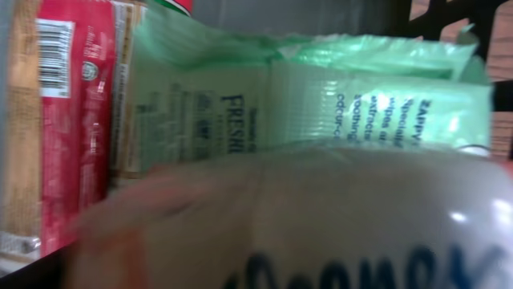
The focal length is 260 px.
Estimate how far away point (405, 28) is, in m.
0.134
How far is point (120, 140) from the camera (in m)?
0.117
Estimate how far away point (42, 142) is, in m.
0.115
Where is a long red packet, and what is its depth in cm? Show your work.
Position in the image: (75, 21)
Endpoints: (43, 128), (109, 126)
Size in the image = √((109 − 43)² + (128 − 126)²) = 66 px
Actual size ≈ 2.8 cm
Depth = focal length × actual size / size in the image = 260 × 2.8 / 66 = 11.0 cm
